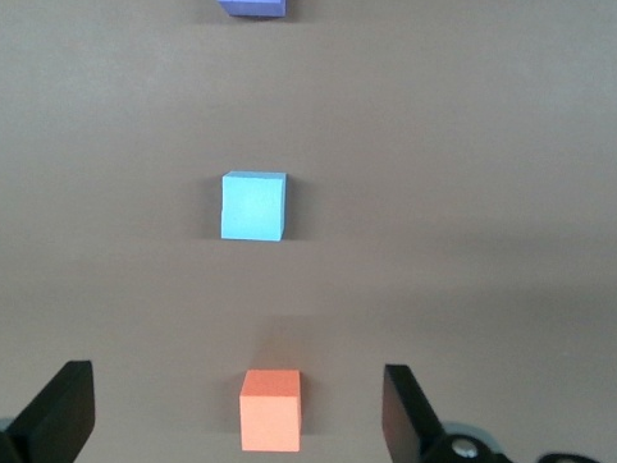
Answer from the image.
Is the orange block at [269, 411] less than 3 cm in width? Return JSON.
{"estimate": false}
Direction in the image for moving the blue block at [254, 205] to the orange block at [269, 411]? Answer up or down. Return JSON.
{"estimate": "down"}
